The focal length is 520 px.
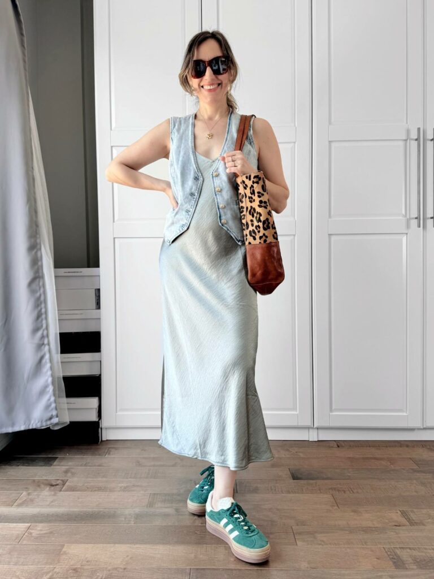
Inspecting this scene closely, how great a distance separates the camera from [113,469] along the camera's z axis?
2.11 m

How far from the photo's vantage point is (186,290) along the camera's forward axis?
5.23ft

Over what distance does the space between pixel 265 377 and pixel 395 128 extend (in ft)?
4.26

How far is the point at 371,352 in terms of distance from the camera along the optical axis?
242 cm

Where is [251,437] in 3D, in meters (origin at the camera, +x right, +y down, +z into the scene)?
(0.10, 0.44, 1.54)

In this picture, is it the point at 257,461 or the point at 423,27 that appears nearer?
the point at 257,461

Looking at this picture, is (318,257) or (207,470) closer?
(207,470)

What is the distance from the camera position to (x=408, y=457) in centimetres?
223

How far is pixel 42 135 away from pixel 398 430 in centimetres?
242

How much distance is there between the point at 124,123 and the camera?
95.4 inches

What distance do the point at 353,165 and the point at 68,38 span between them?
1717 mm

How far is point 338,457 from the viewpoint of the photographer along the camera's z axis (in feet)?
7.35

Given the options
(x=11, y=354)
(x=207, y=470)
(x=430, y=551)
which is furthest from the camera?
(x=11, y=354)

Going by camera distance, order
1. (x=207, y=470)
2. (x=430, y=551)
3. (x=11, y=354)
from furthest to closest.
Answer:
(x=11, y=354), (x=207, y=470), (x=430, y=551)

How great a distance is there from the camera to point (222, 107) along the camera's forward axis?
162cm

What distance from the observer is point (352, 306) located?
2420 mm

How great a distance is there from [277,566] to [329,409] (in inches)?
44.6

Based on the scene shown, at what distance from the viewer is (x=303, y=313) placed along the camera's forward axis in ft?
7.98

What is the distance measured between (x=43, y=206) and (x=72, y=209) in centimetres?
67

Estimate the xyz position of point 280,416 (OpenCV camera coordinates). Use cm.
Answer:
(30, 60, 245)

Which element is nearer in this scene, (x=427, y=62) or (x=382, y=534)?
(x=382, y=534)

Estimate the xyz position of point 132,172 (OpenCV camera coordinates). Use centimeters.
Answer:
(-28, -39, 173)

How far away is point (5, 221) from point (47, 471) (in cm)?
104
